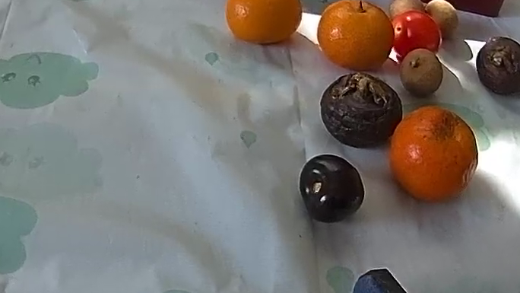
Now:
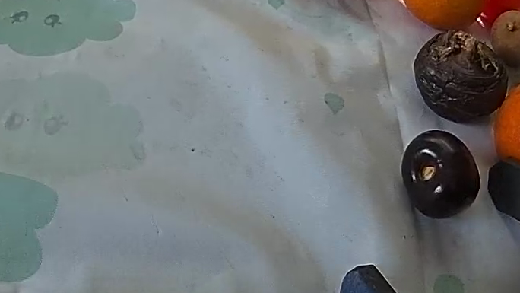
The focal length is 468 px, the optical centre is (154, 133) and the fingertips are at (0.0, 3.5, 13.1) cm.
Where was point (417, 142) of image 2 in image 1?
[309, 165]
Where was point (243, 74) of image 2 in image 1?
[180, 121]
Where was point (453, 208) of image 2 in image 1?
[340, 214]
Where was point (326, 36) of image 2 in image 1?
[251, 85]
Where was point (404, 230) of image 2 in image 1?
[301, 233]
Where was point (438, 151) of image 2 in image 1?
[324, 170]
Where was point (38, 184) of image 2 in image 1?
[24, 204]
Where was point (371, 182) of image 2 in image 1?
[275, 197]
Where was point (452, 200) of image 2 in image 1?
[337, 207]
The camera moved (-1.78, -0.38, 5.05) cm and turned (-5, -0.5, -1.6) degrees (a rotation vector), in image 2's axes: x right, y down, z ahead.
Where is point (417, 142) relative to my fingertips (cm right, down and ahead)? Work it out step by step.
Same point in image 1: (309, 165)
Lens distortion: too large to triangulate
Depth ≈ 12.8 cm
Right of the camera ≈ 8.1 cm
Down from the camera ≈ 0.3 cm
From the fingertips = (right, down, depth) - fingertips = (8.1, 0.3, 12.8) - (0.0, 3.5, 13.1) = (8.1, -3.2, -0.3) cm
Would closing now pinch that exact spot? no
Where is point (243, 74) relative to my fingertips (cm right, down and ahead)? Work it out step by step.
Same point in image 1: (180, 121)
Lens distortion: small
With the camera's turn undone = (180, 121) rotated by (5, 0.5, 1.6) degrees = (185, 81)
Parallax in x = 185 - 243 = -58 px
Pixels from centre = 185 - 154 = 31 px
Depth = (focal length · move right - pixels from centre · move ahead) / parallax = (468 · (-1.78) - 31 · 5.05) / (-58) = (-833.04 - 156.55) / (-58) = -989.59 / (-58) = 17.1 cm
Right of the camera = (x - centre x) · depth / focal length = (243 - 154) · 17.1 / 468 = 3.3 cm
Down from the camera = (y - centre y) · depth / focal length = (74 - 133) · 17.1 / 468 = -2.2 cm
From the fingertips = (right, down, depth) - fingertips = (3.3, -2.2, 17.1) - (0.0, 3.5, 13.1) = (3.3, -5.7, 4.0) cm
Would closing now pinch that exact spot? no
